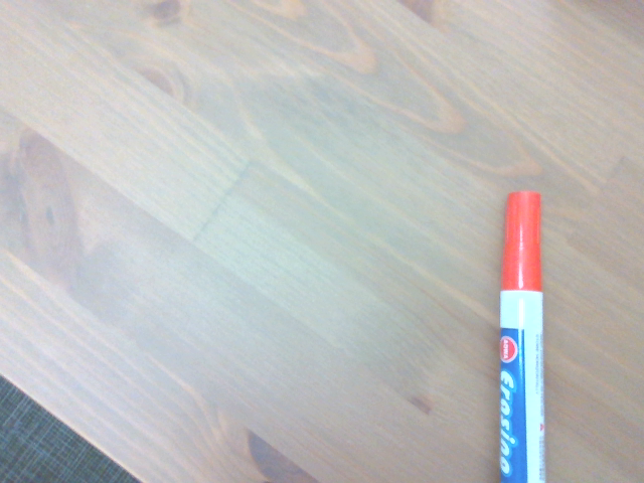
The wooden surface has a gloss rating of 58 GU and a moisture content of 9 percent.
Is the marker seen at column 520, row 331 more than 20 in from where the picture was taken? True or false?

false

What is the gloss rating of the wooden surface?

The gloss rating of the wooden surface is 58 GU.

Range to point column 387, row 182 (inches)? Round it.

10 in

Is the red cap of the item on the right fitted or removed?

The red cap is fitted in place.

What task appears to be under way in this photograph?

Possibly picking up a marker.

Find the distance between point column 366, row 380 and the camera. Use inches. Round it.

10 in

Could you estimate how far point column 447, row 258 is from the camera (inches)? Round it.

10 in

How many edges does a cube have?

Twelve edges.

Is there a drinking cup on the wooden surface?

No, there is not.

